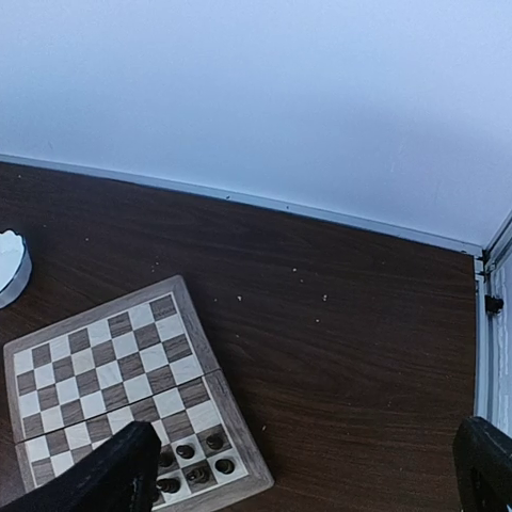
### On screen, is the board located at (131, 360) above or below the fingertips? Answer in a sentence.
In the image, the board located at (131, 360) is above the fingertips.

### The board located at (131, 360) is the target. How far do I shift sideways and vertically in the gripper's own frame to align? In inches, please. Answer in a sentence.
To line the gripper up with the board located at (131, 360) in its own frame, it should move 8.0 inches left and 7.2 inches down.

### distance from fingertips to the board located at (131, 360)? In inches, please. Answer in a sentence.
The board is located 14.3 inches from the end effector's fingertips.

